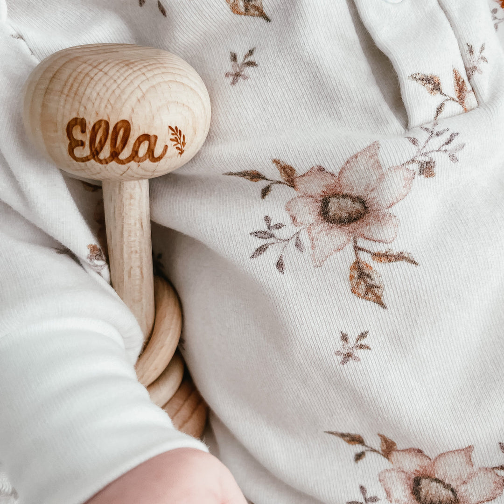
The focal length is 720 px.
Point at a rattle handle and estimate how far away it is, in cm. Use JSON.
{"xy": [130, 247], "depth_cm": 17.4}
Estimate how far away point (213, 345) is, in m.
0.191
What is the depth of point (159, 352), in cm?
18.7
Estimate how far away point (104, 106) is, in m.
0.143
